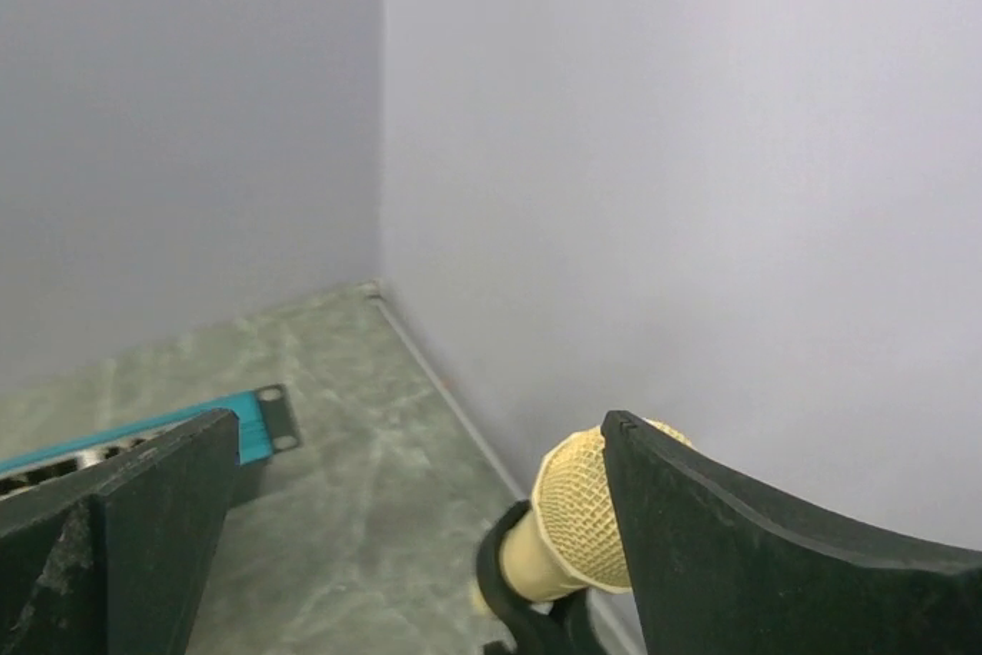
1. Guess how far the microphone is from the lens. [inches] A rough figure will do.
about 7in
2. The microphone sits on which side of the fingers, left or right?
right
